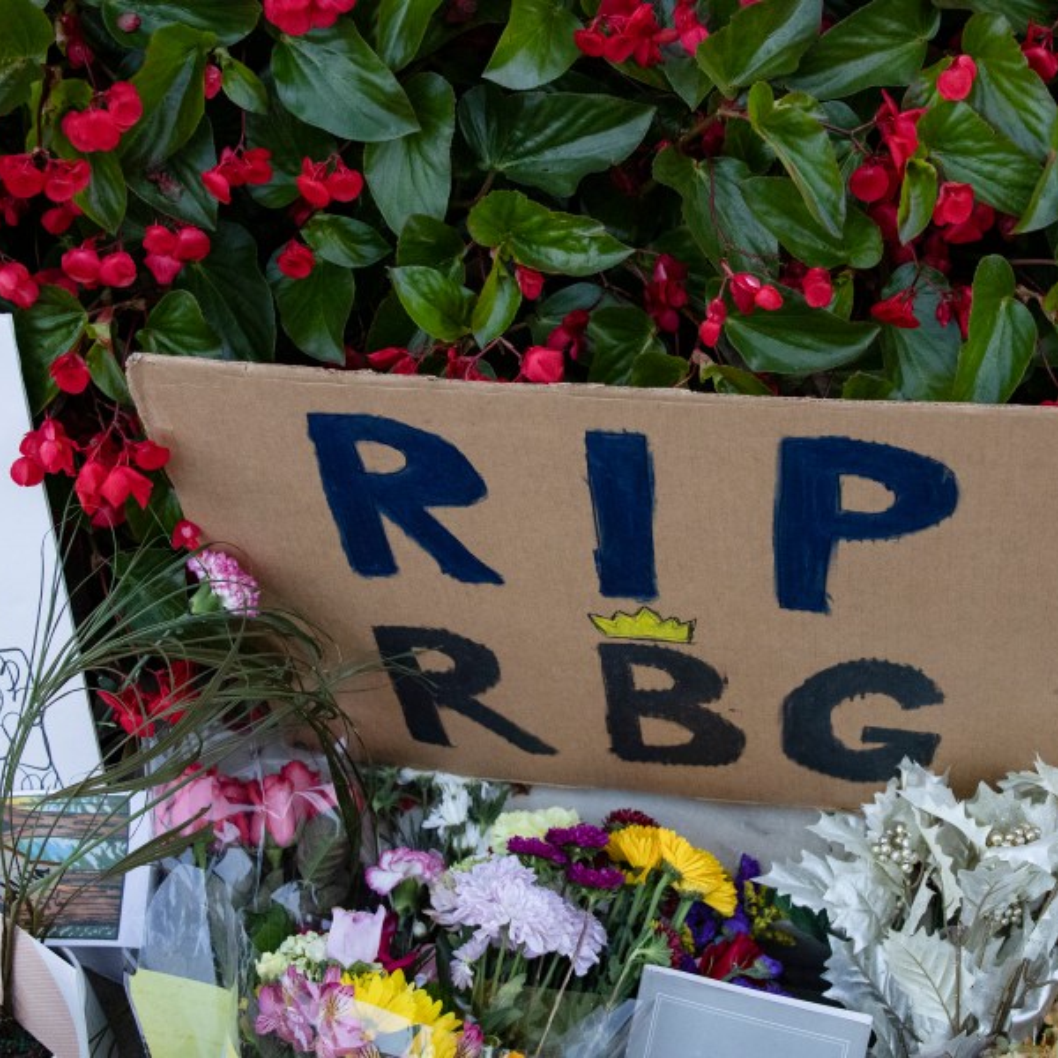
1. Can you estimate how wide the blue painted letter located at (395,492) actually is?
Approx. 7.6 centimeters
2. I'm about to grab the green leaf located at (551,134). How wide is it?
Approx. 4.9 centimeters
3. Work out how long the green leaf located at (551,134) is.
Approx. 8.8 centimeters
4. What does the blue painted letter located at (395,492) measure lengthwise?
Approx. 12.8 centimeters
